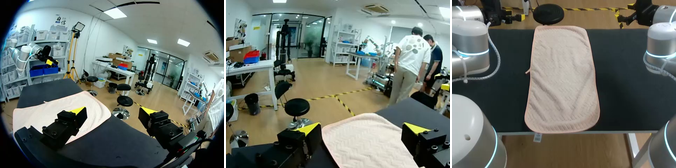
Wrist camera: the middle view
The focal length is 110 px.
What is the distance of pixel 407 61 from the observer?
1226 mm

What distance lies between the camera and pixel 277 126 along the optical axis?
1202mm

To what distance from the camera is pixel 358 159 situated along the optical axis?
299 mm

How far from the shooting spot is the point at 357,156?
0.312m

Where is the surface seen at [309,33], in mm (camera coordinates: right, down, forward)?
(-1247, -2038, 4122)

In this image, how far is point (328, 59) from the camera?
164.96 inches

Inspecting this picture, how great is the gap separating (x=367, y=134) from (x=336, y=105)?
144.2 centimetres

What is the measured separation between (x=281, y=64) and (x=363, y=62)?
3246mm

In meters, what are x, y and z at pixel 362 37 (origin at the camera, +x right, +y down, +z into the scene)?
(0.915, -1.805, 3.991)

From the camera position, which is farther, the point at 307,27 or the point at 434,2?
the point at 307,27

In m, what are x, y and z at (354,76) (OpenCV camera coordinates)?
(0.458, -0.219, 3.068)

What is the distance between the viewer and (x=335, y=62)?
400.3cm

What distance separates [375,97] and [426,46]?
142.9 cm

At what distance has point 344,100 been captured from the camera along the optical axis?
1.989 m

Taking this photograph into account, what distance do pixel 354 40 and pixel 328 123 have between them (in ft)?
10.879

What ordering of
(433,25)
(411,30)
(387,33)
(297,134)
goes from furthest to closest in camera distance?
(387,33), (411,30), (433,25), (297,134)

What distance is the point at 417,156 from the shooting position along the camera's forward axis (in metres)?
0.057

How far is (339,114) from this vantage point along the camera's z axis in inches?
64.29

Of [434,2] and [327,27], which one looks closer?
[434,2]

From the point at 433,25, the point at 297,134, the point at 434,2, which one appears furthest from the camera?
the point at 433,25

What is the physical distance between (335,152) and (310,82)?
2.312 meters

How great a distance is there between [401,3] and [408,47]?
5.876 ft

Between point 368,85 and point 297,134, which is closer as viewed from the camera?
point 297,134
